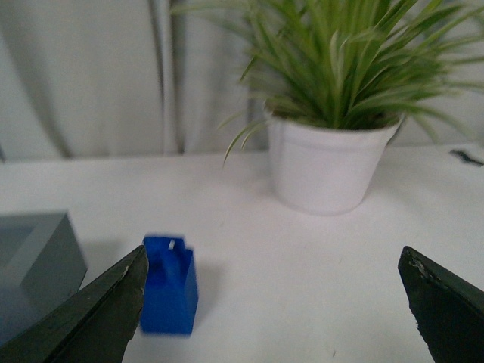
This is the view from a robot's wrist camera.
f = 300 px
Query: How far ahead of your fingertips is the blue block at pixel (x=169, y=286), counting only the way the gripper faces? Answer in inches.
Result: ~3.5 inches
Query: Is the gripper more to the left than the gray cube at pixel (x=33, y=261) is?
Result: No
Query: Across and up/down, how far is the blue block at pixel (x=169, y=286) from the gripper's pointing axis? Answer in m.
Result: Left: 0.066 metres, down: 0.117 metres
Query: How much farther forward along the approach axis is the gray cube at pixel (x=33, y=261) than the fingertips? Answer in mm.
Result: ~97 millimetres
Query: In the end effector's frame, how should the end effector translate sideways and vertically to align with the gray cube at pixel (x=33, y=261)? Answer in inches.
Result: Left: 6.8 inches, down: 3.9 inches
